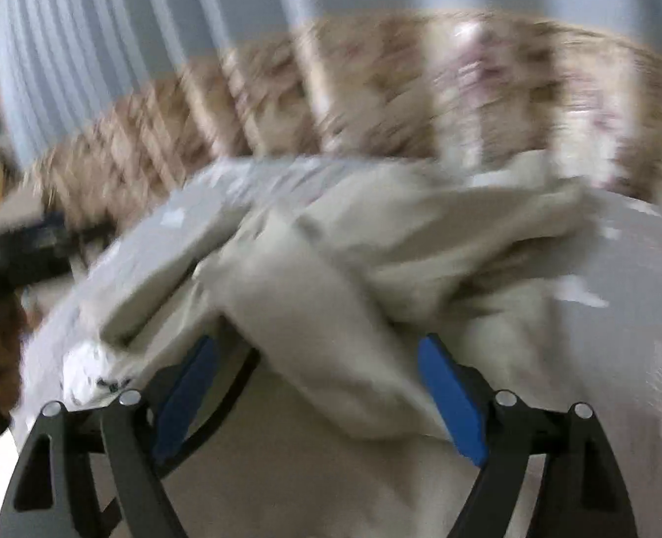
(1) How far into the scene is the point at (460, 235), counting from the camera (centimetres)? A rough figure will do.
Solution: About 18 cm.
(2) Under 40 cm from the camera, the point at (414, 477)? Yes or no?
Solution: Yes.
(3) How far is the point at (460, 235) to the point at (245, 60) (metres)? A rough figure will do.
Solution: About 0.52 m.
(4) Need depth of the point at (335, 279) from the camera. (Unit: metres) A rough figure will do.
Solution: About 0.18 m.
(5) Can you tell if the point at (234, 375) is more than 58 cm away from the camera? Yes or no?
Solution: No.
